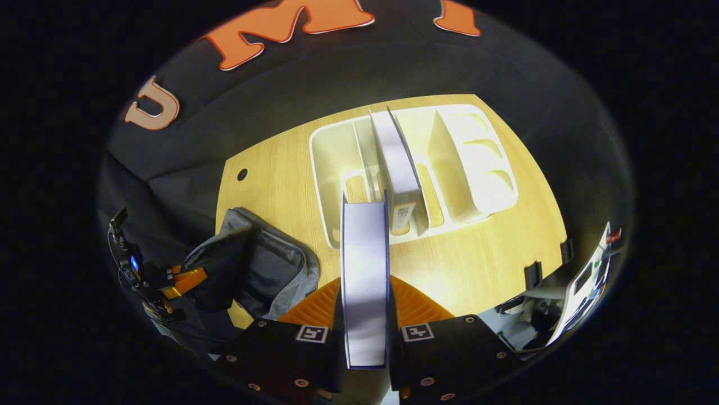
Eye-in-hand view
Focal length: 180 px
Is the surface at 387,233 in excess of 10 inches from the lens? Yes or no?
no
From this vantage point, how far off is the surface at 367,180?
Its depth is about 44.0 centimeters.
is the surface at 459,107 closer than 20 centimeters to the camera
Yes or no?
no
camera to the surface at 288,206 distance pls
Approximately 48.2 centimeters.
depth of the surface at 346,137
That's 33.2 centimeters.
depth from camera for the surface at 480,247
Maybe 33.6 centimeters.
